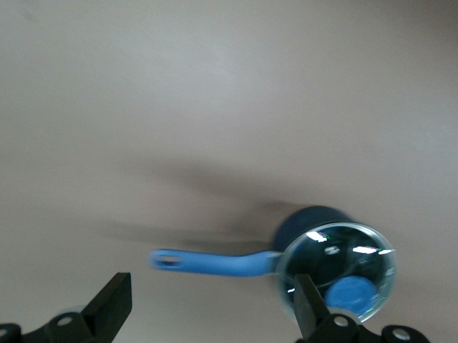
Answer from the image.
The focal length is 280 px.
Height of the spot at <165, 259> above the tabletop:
0.089 m.
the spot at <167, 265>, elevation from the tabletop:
0.095 m.
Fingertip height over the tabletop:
0.284 m.
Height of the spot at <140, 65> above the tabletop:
0.000 m.
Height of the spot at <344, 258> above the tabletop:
0.087 m.
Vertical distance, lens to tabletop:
0.433 m.
